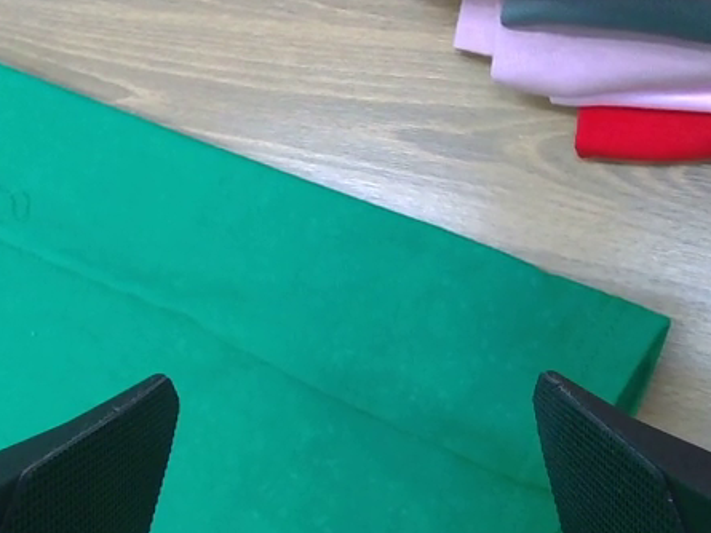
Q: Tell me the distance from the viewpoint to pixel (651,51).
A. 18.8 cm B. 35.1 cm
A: A
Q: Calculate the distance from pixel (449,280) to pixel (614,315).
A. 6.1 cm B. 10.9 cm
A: A
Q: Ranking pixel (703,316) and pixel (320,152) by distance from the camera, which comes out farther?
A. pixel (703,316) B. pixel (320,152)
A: B
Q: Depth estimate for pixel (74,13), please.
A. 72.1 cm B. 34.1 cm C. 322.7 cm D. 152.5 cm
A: B
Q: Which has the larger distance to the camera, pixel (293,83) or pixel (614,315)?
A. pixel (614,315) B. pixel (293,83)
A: B
